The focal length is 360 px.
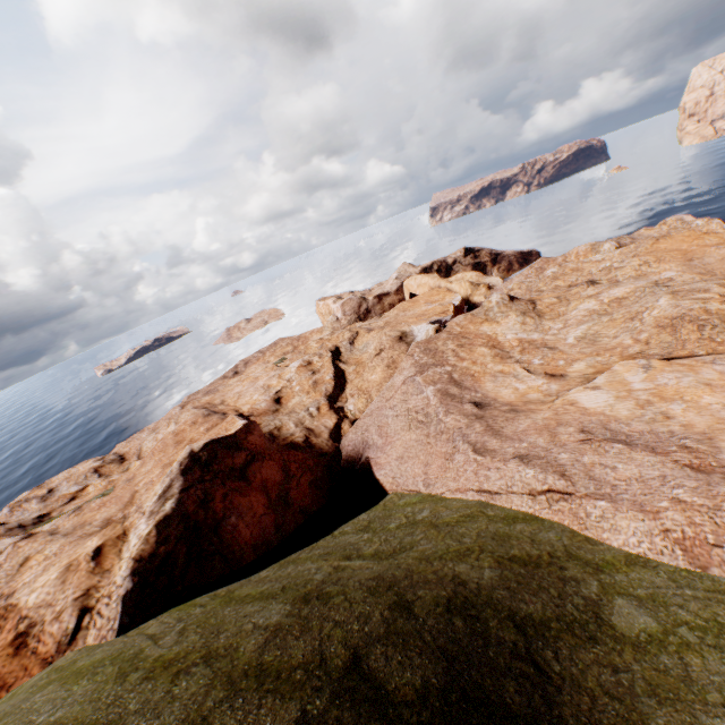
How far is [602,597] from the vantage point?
472 inches

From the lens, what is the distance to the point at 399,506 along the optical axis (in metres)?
21.6

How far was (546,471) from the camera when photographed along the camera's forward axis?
1778 centimetres

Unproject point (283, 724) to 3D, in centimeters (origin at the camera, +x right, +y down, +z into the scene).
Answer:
(-153, 702, 703)

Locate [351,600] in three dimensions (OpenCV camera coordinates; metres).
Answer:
(-0.34, 7.48, 11.37)

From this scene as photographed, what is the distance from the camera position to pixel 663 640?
1027 centimetres

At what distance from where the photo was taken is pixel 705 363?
20906 millimetres

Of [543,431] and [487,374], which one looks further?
[487,374]

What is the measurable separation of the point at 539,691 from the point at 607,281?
39537mm

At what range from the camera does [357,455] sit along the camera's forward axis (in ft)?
98.7

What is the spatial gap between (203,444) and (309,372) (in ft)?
83.1

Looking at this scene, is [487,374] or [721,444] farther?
[487,374]

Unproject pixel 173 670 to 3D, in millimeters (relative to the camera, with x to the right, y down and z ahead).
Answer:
(-4480, 7305, 8609)

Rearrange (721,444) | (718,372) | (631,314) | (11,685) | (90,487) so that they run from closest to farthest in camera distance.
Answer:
(11,685)
(721,444)
(718,372)
(631,314)
(90,487)

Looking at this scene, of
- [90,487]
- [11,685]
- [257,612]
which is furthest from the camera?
[90,487]

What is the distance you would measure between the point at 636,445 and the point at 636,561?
5861 mm

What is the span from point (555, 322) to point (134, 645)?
37069 mm

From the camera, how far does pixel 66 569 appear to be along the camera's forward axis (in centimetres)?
1449

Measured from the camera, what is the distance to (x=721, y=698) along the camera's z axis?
8.68m

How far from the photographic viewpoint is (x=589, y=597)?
471 inches

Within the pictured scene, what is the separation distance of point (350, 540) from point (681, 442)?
1586 centimetres

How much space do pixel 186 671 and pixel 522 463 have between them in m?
16.3

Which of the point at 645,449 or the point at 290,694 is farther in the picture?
the point at 645,449
